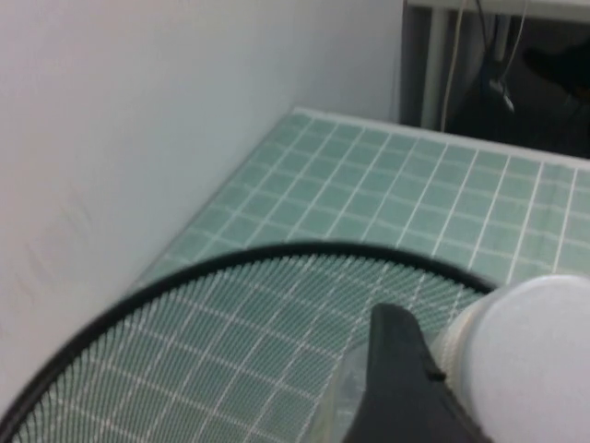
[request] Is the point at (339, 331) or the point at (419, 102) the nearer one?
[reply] The point at (339, 331)
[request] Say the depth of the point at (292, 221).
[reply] Roughly 66.9 cm
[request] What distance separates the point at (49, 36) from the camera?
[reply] Roughly 43.0 cm
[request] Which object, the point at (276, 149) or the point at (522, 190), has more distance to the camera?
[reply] The point at (276, 149)
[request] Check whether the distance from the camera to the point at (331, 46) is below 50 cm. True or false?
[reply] False
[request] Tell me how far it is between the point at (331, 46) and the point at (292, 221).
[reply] Roughly 34.8 cm
